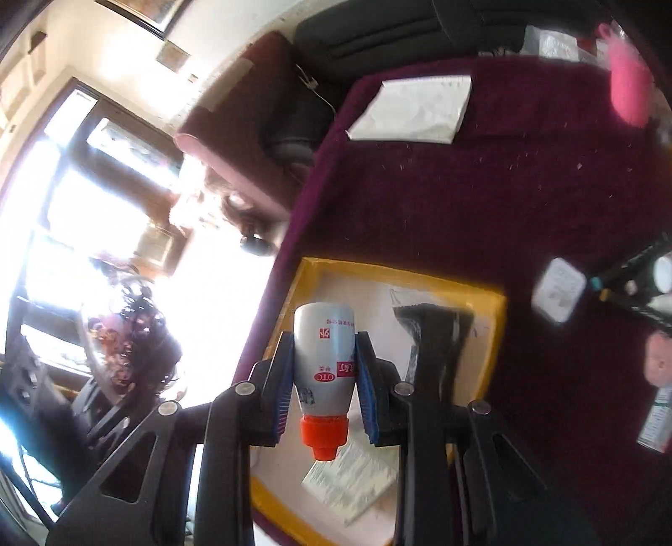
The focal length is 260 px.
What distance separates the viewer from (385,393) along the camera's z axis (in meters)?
0.080

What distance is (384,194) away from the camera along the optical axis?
1.078ft

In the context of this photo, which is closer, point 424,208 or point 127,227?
point 424,208

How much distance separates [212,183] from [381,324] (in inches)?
60.81

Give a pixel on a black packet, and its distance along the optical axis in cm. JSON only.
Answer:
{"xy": [429, 336], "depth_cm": 21.8}

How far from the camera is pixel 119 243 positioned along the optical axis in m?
2.424

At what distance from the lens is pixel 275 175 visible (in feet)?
4.219

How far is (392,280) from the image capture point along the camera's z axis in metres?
0.278

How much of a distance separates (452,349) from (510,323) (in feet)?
0.207

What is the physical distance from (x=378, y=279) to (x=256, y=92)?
138.4 cm

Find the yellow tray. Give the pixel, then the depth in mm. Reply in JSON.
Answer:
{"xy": [496, 319], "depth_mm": 192}

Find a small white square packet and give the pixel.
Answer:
[559,289]

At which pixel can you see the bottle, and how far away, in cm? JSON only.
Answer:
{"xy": [324, 353], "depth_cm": 10.6}

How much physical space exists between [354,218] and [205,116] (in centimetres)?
109.3

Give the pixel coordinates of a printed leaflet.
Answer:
(353,479)

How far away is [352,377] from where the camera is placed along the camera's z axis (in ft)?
0.350

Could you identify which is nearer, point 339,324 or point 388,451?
point 339,324

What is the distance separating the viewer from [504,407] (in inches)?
6.69

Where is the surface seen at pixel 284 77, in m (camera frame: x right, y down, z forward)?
(-0.236, -1.123, 1.131)

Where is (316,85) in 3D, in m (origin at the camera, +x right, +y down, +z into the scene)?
(-0.049, -0.970, 1.048)

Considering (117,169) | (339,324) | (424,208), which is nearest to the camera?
(339,324)

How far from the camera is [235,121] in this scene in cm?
108.4
